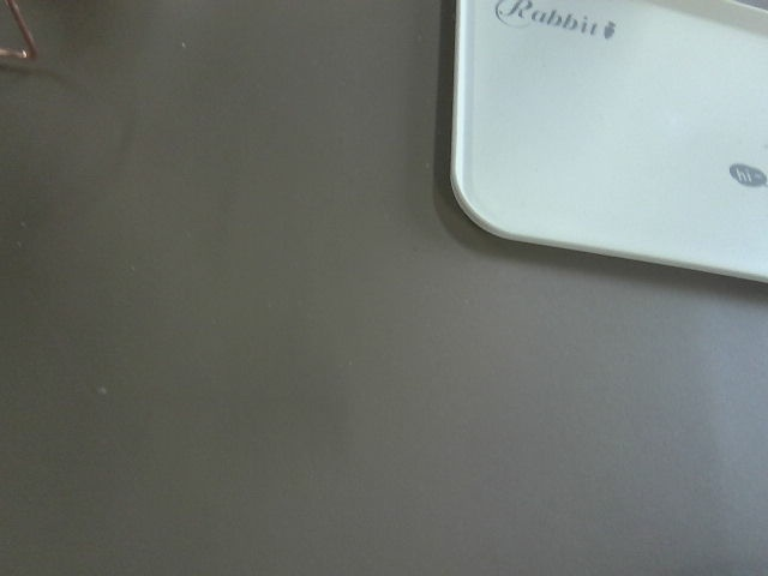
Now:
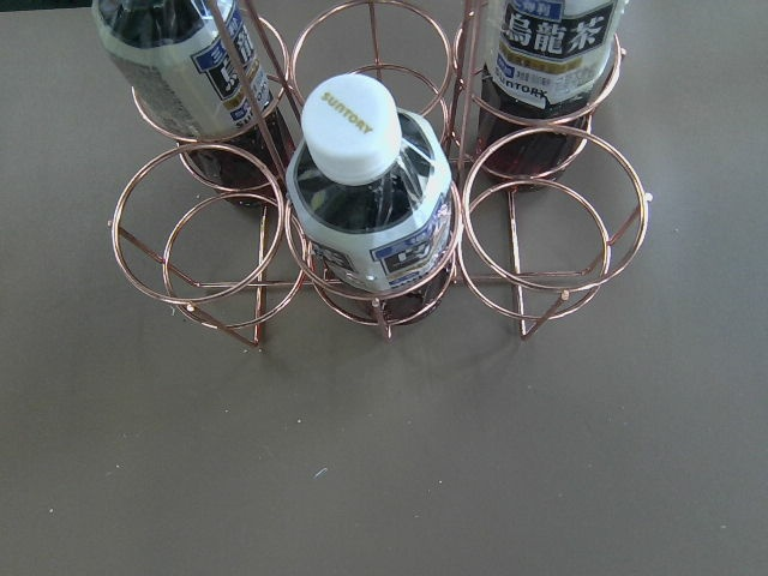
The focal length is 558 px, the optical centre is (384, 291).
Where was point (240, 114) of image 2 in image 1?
out of view
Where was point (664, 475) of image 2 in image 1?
[45, 316]
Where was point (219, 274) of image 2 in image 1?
out of view
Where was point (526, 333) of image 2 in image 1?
out of view
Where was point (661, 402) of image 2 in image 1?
[82, 229]
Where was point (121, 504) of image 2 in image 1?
out of view
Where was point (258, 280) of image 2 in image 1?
out of view
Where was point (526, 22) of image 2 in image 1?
out of view
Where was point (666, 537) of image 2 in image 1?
[14, 393]
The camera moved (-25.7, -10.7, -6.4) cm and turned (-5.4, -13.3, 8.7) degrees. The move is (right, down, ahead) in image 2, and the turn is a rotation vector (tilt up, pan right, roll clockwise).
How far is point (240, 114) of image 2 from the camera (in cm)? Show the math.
In image 1: out of view, so can't triangulate
Depth by eye ≈ 28.2 cm
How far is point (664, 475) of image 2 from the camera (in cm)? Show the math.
In image 1: (45, 316)
Lens distortion: small
Without the rotation = (45, 316) rotated by (5.4, 13.3, -8.7) degrees = (206, 300)
Shift in x = 206 - 664 = -458 px
Pixels from centre = 206 - 384 = -178 px
Depth = (focal length · move right - pixels from centre · move ahead) / shift = (558 · (-25.7) - (-178) · (-6.4)) / (-458) = (-14340.6 - 1139.2) / (-458) = -15479.8 / (-458) = 33.8 cm
